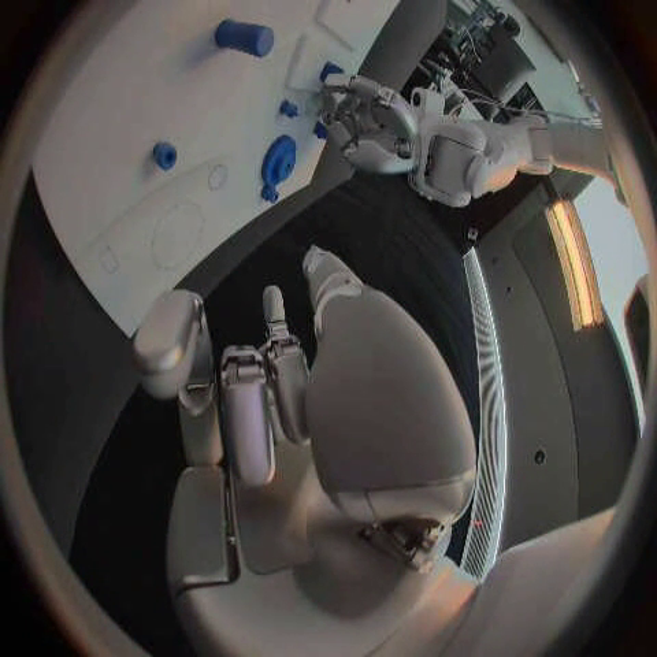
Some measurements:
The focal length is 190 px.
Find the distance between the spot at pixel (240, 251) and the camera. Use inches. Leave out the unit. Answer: 11.6
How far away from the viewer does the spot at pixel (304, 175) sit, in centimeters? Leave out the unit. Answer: 31.3
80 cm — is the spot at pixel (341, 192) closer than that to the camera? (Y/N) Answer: N
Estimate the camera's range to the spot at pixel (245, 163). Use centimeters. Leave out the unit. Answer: 16.4
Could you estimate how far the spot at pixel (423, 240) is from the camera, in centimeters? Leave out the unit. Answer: 156.6
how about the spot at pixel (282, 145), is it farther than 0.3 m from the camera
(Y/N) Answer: N
